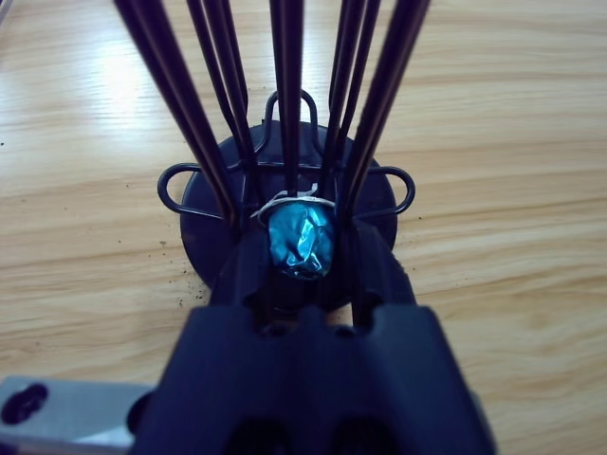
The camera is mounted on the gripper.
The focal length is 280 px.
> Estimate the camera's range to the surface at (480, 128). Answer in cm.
18.0 centimetres.
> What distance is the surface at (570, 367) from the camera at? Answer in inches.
5.3 inches.
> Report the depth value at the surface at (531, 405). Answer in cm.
12.8 centimetres.
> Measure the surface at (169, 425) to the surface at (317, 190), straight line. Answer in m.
0.109 metres.
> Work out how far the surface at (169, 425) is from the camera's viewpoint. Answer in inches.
1.8 inches.
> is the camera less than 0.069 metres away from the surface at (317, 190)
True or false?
False.
